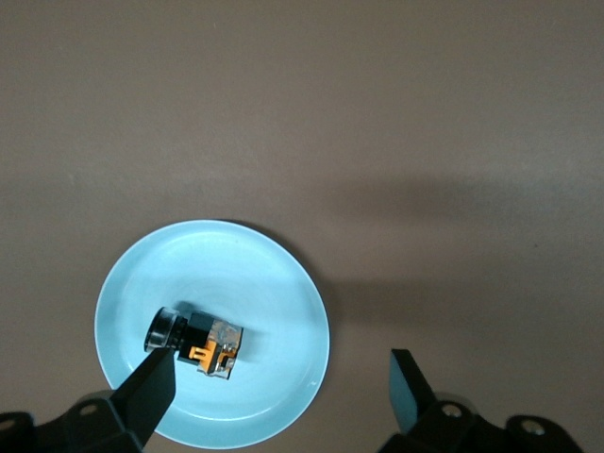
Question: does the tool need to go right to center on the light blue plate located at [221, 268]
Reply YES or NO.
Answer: NO.

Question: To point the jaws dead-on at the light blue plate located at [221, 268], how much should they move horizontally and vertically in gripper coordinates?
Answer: Left 56 mm; up 21 mm.

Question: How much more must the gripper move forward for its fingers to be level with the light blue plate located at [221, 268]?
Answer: 129 mm.

